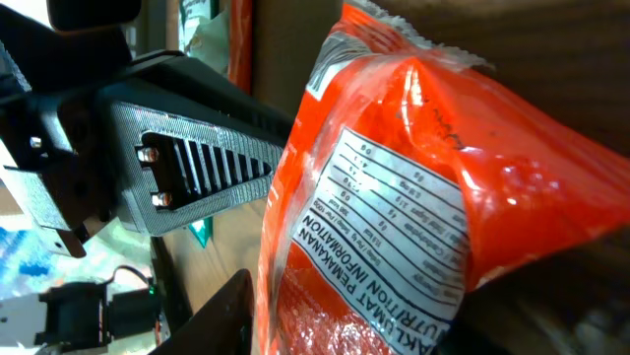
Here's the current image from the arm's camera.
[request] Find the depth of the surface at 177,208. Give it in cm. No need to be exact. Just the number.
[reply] 13
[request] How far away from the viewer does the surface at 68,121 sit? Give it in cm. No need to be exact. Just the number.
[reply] 11
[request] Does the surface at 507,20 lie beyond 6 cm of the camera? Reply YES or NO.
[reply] YES
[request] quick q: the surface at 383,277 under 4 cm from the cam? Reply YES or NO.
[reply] NO
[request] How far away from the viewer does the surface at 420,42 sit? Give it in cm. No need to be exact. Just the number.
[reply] 9
